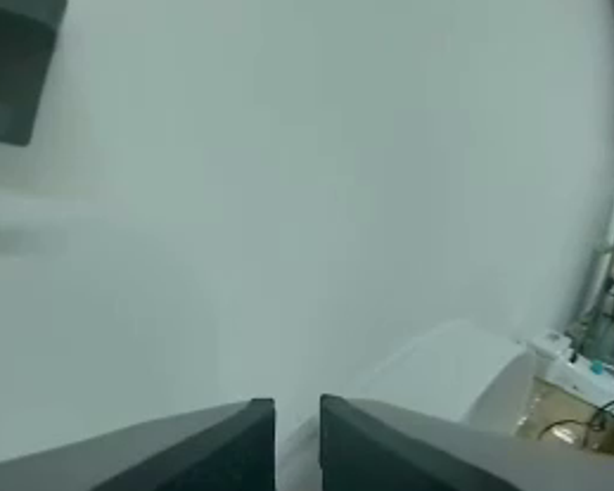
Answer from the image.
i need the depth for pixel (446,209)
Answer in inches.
From the lens, pixel (446,209) is about 26.1 inches away.
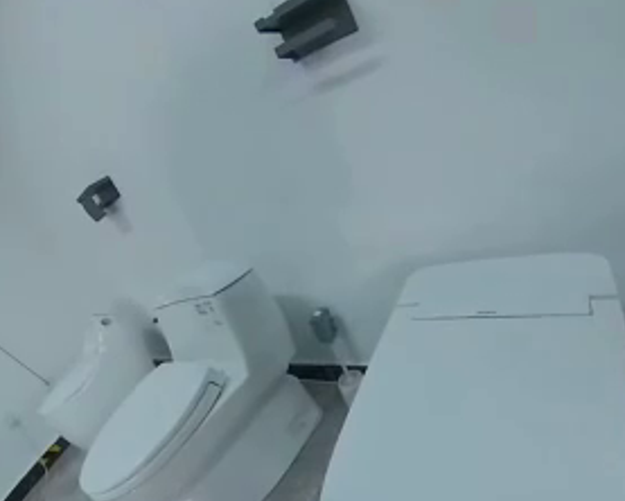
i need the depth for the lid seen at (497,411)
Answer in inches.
From the lens, the lid seen at (497,411) is about 14.1 inches away.
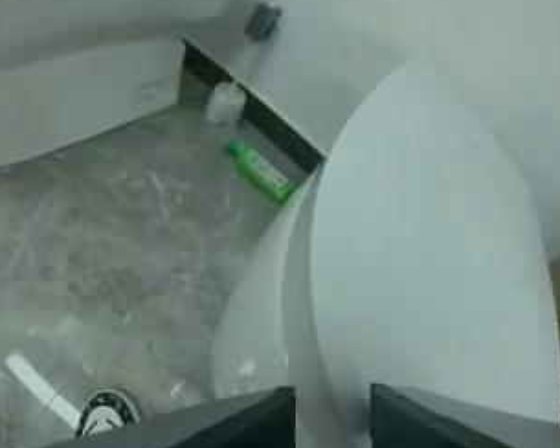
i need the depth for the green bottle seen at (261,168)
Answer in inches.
From the lens, the green bottle seen at (261,168) is about 31.4 inches away.
